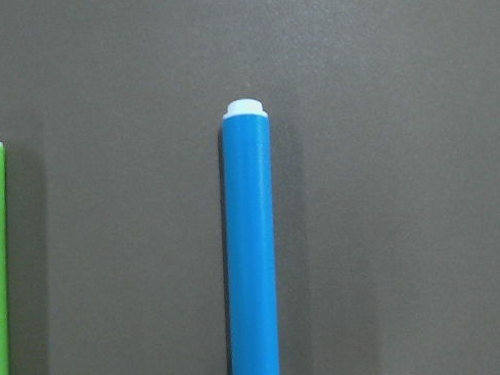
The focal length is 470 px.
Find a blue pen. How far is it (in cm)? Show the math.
Pixel: (246, 138)
Edges: (228, 272), (274, 270)
Size in pixels = √((274 − 228)² + (272 − 270)²) = 46 px
Physical size ≈ 1.5 cm
Distance from the camera = focal length × physical size / size in pixels = 470 × 1.5 / 46 = 15.3 cm
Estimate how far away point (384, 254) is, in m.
0.166
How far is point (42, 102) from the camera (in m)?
0.168
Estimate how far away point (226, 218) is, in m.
0.166
